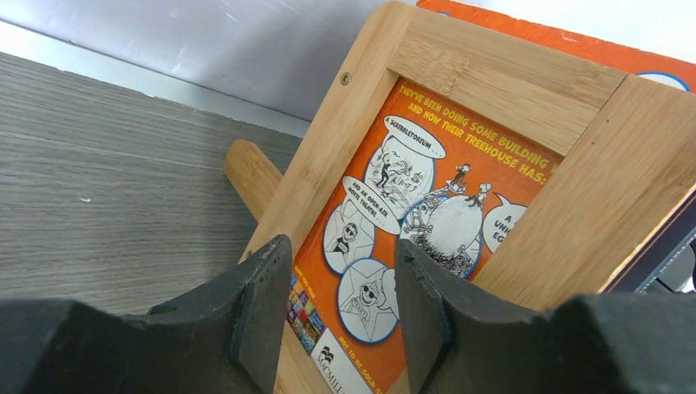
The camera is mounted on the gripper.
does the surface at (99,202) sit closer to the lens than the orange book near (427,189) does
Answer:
No
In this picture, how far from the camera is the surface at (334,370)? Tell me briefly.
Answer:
Maybe 17.0 centimeters.
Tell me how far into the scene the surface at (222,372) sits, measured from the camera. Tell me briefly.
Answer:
Roughly 6.6 centimeters.
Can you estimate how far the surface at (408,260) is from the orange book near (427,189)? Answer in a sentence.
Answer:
My estimate is 5.2 centimeters.
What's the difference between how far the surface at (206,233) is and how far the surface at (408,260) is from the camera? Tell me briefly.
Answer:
Around 12.2 centimeters, I think.
